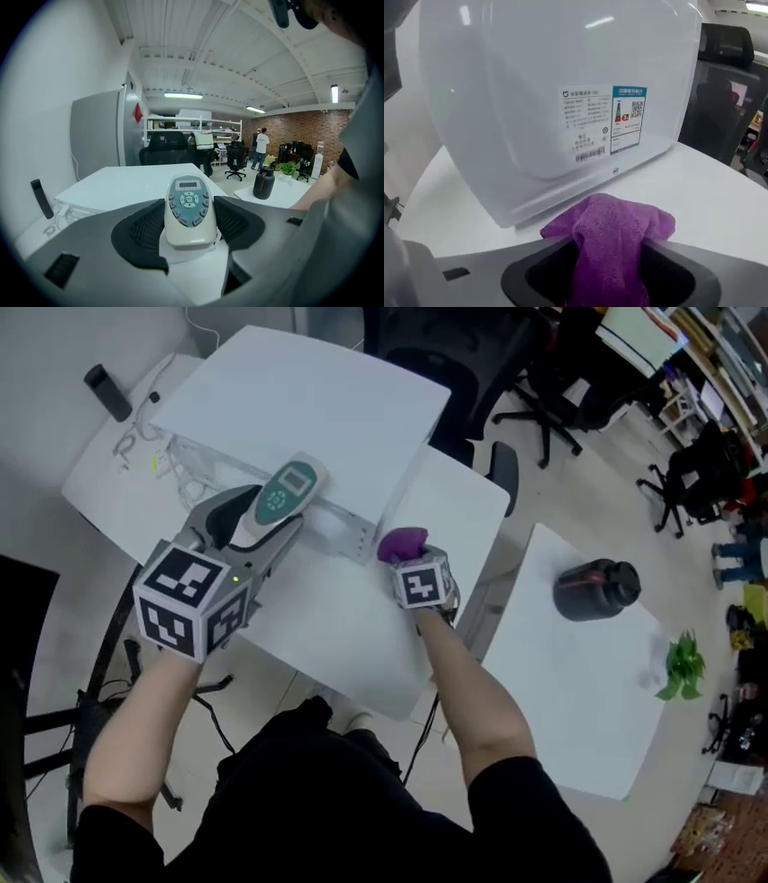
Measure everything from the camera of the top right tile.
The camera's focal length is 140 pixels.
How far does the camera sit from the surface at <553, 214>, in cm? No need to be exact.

About 14 cm

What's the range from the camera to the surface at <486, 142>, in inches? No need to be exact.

About 3 in

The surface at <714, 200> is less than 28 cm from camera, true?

Yes

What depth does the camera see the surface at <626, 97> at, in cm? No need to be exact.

About 12 cm

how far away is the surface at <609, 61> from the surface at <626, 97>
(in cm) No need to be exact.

About 4 cm

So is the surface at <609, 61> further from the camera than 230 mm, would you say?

No

